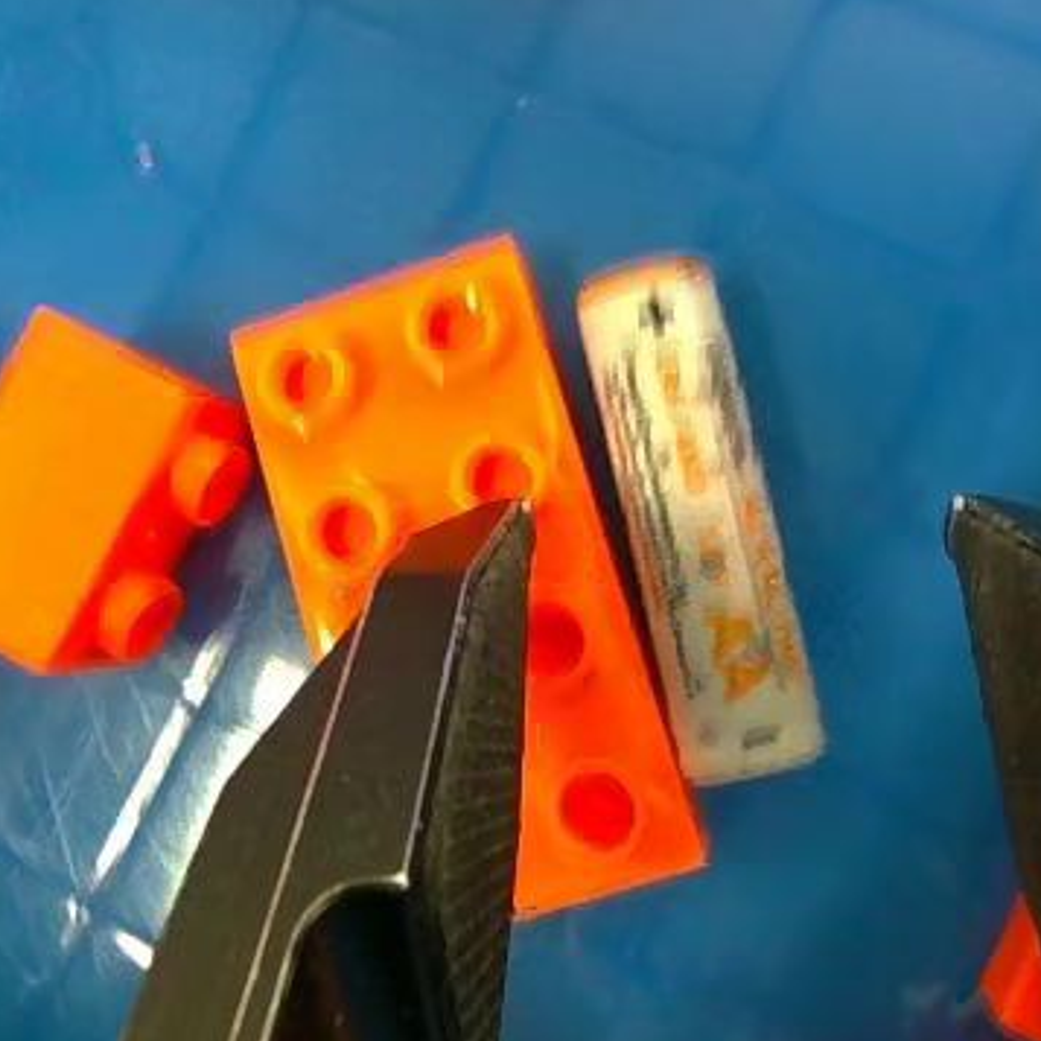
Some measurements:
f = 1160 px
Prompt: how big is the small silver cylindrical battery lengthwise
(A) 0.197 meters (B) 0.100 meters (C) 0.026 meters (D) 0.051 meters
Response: D

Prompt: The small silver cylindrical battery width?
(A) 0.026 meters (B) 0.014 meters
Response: B

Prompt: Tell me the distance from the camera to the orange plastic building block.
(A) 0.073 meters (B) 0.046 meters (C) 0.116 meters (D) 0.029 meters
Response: C

